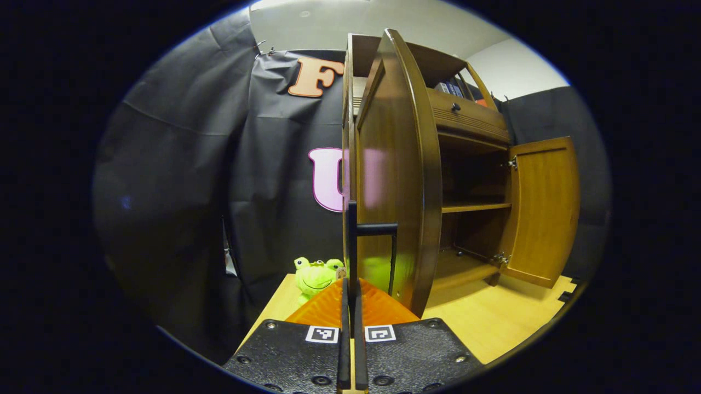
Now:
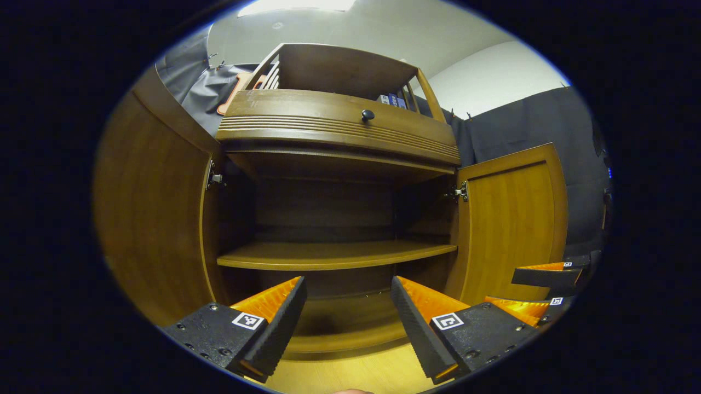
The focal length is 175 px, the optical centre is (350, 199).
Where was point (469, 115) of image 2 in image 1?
[506, 97]
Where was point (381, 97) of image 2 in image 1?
[440, 85]
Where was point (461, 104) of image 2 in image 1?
[495, 87]
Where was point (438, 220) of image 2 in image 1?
[496, 185]
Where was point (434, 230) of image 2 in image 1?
[493, 192]
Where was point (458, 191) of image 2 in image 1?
[510, 163]
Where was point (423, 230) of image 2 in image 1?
[484, 193]
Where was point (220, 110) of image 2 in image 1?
[292, 91]
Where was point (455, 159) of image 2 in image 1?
[507, 139]
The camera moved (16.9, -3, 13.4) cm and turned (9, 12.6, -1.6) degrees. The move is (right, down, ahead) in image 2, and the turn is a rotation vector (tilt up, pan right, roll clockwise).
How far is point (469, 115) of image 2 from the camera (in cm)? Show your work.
Match in image 1: (506, 97)
Lens distortion: too large to triangulate
Depth ≈ 94.8 cm
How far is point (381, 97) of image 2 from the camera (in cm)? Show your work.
Match in image 1: (440, 85)
Lens distortion: too large to triangulate
Depth ≈ 58.4 cm
